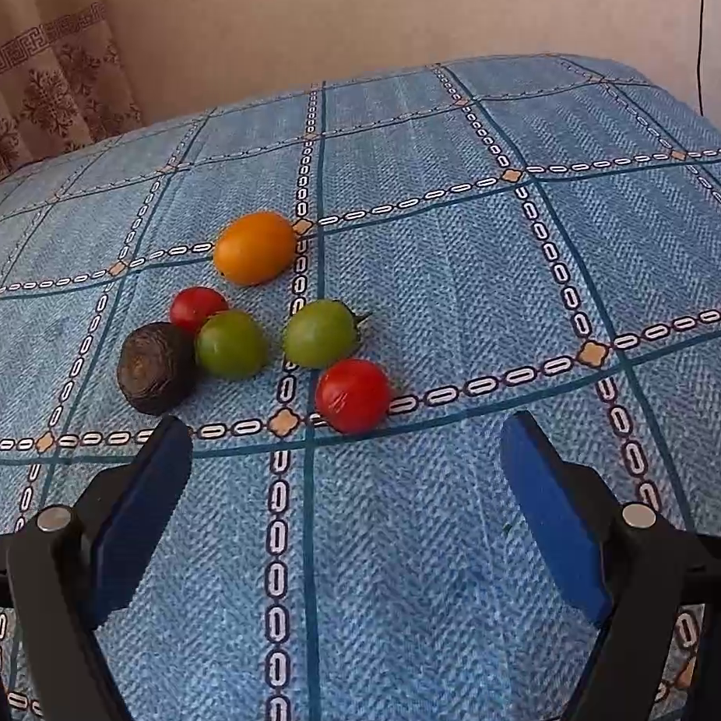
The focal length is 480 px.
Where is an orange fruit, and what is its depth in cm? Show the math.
Position in the image: (255, 247)
Edges: (215, 269), (295, 229)
Size in pixels = sqrt((295 - 215)^2 + (269 - 229)^2) = 89 px
Actual size: about 4.5 cm
Distance = focal length * actual size / size in pixels = 480 * 4.5 / 89 = 24.3 cm
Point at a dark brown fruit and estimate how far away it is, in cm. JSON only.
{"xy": [154, 368], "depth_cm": 19.0}
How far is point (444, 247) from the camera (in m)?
0.235
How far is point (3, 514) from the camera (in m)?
0.166
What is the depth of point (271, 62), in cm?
101.8
